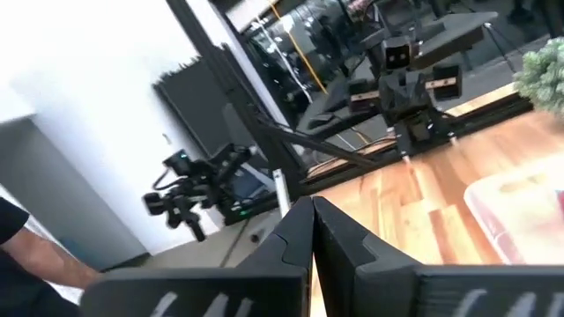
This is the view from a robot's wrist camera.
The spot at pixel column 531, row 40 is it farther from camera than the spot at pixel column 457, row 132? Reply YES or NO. YES
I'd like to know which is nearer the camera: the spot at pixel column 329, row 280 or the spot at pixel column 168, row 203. The spot at pixel column 329, row 280
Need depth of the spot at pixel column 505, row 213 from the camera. 37.8 cm
